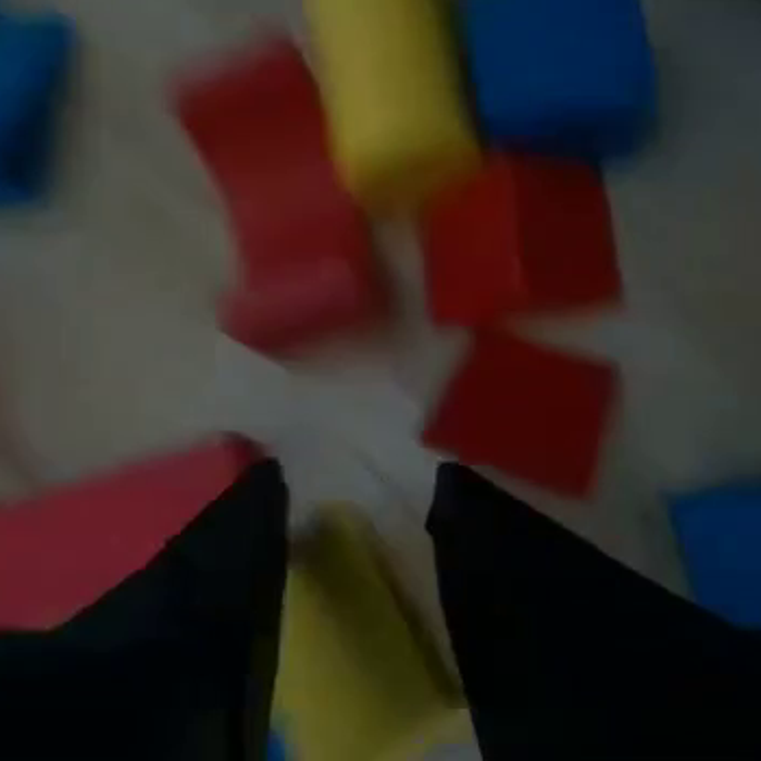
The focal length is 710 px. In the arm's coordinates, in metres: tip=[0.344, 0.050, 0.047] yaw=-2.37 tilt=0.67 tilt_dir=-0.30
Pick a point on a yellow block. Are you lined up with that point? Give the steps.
Yellow block: pixel (379, 18)
Spot straight below the gripper: (416, 502)
Offset right in the image ≈ 0.002 m
Offset up in the image ≈ 0.095 m
Image right, in the arm's axes = (cos(yaw), sin(yaw)) = (cos(-2.37), sin(-2.37)) = (-0.717, -0.697)
Image up, in the arm's axes = (-sin(yaw), cos(yaw)) = (0.697, -0.717)
Move = offset right × image right + offset up × image up = 0.002 × (-0.717, -0.697) + 0.095 × (0.697, -0.717) = (0.065, -0.070) m
New position = tip + move = (0.344, 0.050) + (0.065, -0.070) = (0.409, -0.020) m
Distance to move = √(0.065² + (-0.070)²) = 0.096 m
Lined up (within 0.02 m)? 0.096 ≥ 0.02, so no
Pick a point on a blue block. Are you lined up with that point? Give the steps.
Blue block: pixel (562, 72)
Spot straight below the gripper: (416, 502)
Offset right in the image ≈ 0.036 m
Offset up in the image ≈ 0.075 m
Image right, in the arm's axes = (cos(yaw), sin(yaw)) = (cos(-2.37), sin(-2.37)) = (-0.717, -0.697)
Image up, in the arm's axes = (-sin(yaw), cos(yaw)) = (0.697, -0.717)
Move = offset right × image right + offset up × image up = 0.036 × (-0.717, -0.697) + 0.075 × (0.697, -0.717) = (0.026, -0.079) m
New position = tip + move = (0.344, 0.050) + (0.026, -0.079) = (0.370, -0.029) m
Distance to move = √(0.026² + (-0.079)²) = 0.083 m
Lined up (within 0.02 m)? 0.083 ≥ 0.02, so no
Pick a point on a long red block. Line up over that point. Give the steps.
Long red block: pixel (20, 564)
Spot straight below the gripper: (416, 502)
Offset right in the image ≈ -0.090 m
Offset up in the image ≈ -0.014 m
Image right, in the arm's axes = (cos(yaw), sin(yaw)) = (cos(-2.37), sin(-2.37)) = (-0.717, -0.697)
Image up, in the arm's axes = (-sin(yaw), cos(yaw)) = (0.697, -0.717)
Move = offset right × image right + offset up × image up = -0.090 × (-0.717, -0.697) + (-0.014) × (0.697, -0.717) = (0.055, 0.073) m
New position = tip + move = (0.344, 0.050) + (0.055, 0.073) = (0.399, 0.123) m
Distance to move = √(0.055² + 0.073²) = 0.091 m
Lined up before the move (within 0.02 m)? 0.091 ≥ 0.02, so no
